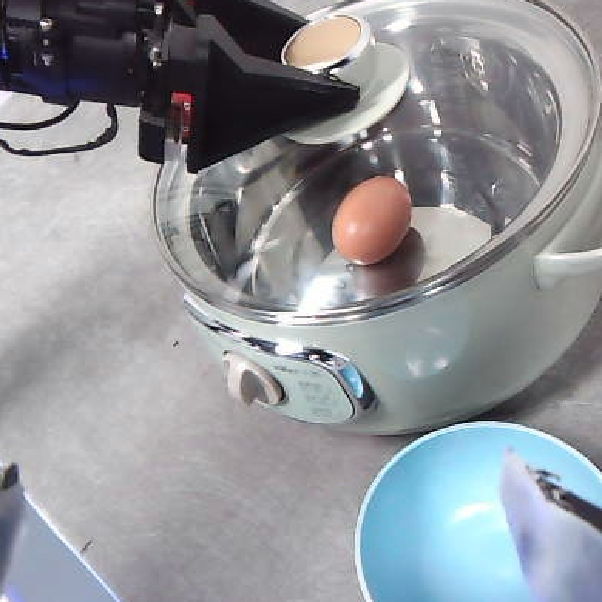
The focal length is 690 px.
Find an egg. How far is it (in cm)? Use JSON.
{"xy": [374, 218], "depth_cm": 40.3}
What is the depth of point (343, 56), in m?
0.339
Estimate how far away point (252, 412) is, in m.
0.470
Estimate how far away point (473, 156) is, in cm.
44.2
